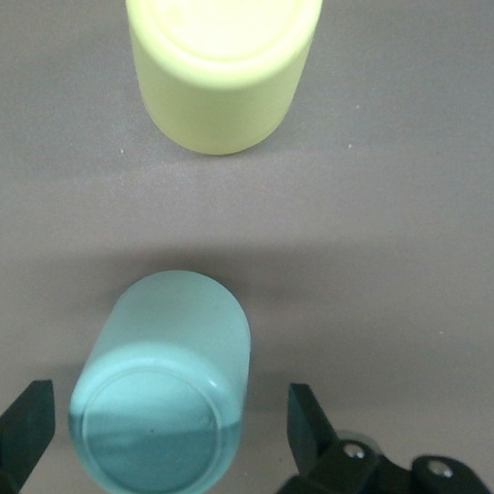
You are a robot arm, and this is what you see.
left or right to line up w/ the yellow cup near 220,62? Going by the photo, right.
